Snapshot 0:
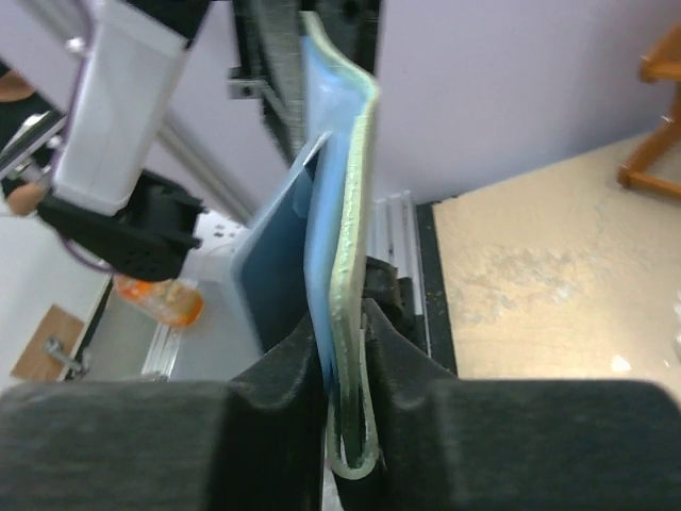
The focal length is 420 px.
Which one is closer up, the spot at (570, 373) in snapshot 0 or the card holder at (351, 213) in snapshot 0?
card holder at (351, 213) in snapshot 0
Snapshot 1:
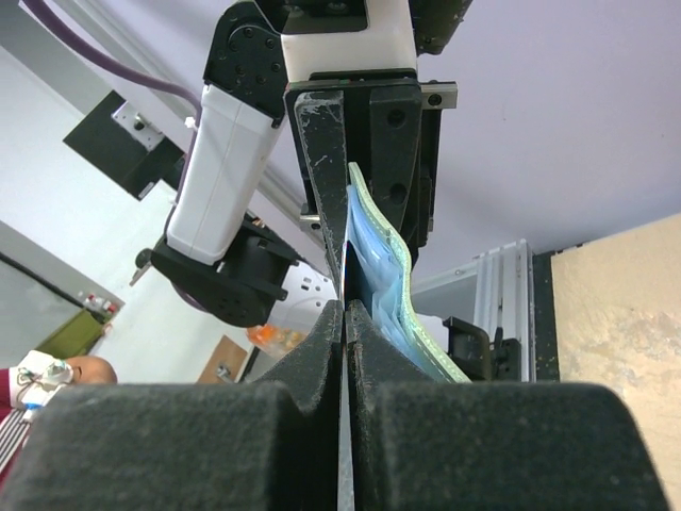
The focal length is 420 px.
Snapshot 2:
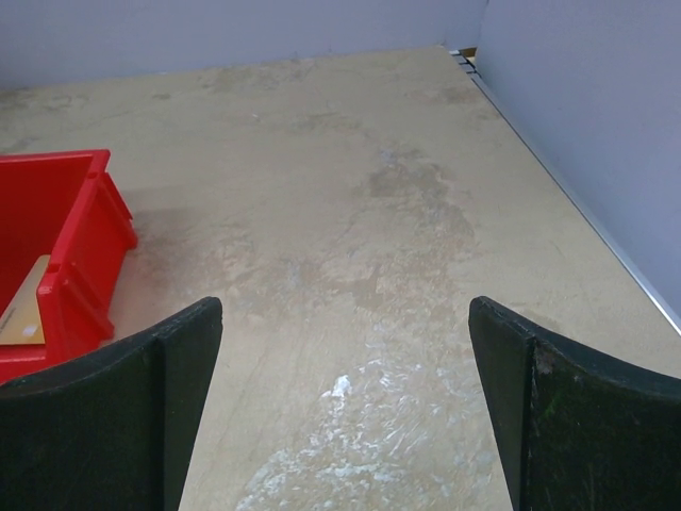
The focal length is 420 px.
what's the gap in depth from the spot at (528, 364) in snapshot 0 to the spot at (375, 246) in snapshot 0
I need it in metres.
0.237
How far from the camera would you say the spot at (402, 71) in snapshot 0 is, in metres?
0.598
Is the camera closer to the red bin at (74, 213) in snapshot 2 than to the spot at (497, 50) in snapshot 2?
Yes
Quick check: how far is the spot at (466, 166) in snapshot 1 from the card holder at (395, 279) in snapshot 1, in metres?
0.533
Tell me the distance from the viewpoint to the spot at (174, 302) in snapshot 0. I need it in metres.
0.803
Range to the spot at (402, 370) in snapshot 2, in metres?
0.286
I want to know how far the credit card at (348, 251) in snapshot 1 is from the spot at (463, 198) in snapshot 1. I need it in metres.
0.557
